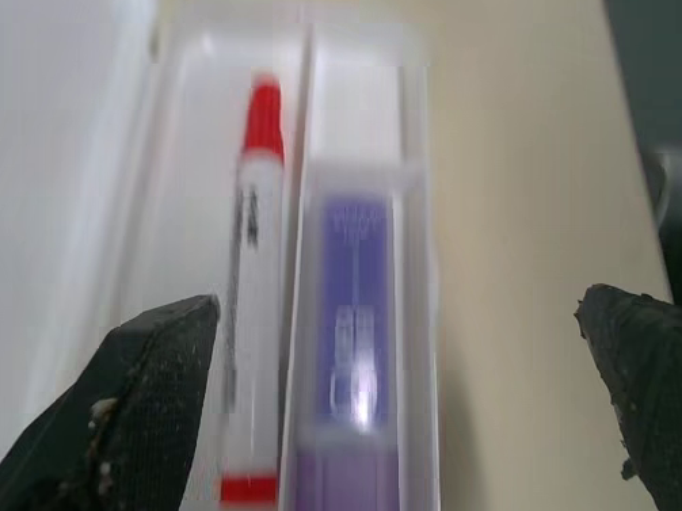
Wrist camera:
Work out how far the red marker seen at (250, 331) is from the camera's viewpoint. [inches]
6.0 in from the camera.

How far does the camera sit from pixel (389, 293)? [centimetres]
That's 15.4 cm.

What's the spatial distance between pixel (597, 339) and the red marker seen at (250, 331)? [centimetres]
roughly 9.2 cm

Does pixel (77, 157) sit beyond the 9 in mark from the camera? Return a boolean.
False

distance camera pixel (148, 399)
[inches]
2.8 in from the camera.

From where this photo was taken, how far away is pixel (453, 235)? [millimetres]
Around 176 mm.

